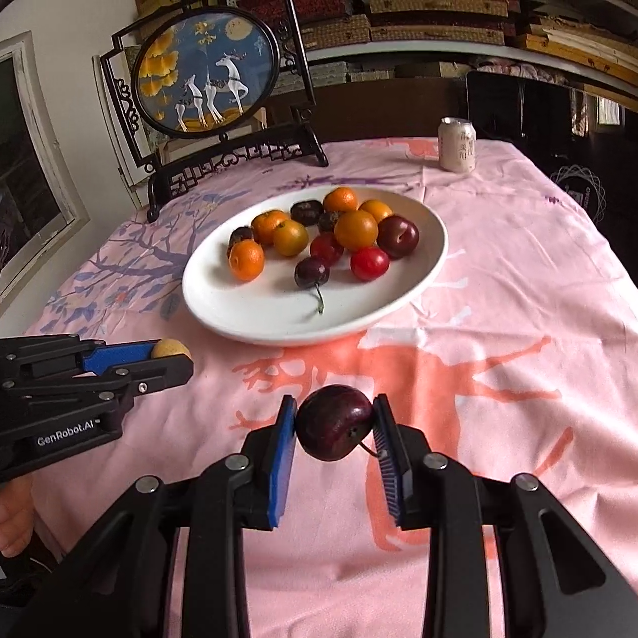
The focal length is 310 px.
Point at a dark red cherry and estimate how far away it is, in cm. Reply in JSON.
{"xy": [334, 422], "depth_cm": 11.0}
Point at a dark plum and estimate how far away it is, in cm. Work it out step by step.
Pixel: (397, 236)
Endpoints: (381, 220), (412, 252)
Apparent size = sqrt((412 - 381)^2 + (252 - 220)^2) = 45 px
Real size: about 4.0 cm
Distance from the camera = focal length * real size / apparent size = 310 * 4.0 / 45 = 27.6 cm
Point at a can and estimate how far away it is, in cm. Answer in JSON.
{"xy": [457, 145], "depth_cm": 40.7}
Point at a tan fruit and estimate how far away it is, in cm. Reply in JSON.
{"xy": [170, 348], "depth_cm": 16.7}
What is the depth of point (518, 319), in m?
0.212
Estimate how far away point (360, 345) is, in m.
0.227
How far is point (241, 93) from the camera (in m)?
0.462
